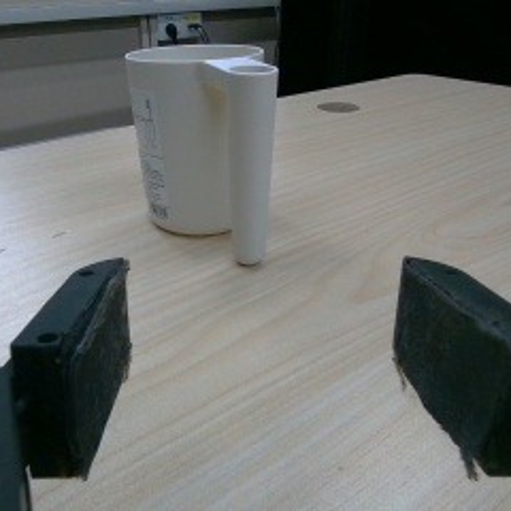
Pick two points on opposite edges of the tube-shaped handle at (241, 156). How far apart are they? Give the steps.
Actual size ≈ 9.8 cm
Edges: (241, 58), (241, 262)
Apparent size = 262 − 58 = 204 px
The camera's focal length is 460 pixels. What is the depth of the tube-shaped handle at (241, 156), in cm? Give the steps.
Depth = focal length × actual size ÷ apparent size = 460 × 9.8 ÷ 204 = 22.1 cm
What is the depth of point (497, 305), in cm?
7.6
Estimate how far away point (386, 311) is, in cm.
20.7
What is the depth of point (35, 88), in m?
1.431
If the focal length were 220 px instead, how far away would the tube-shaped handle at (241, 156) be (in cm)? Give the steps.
Depth = focal length × actual size ÷ apparent size = 220 × 9.8 ÷ 204 = 10.6 cm
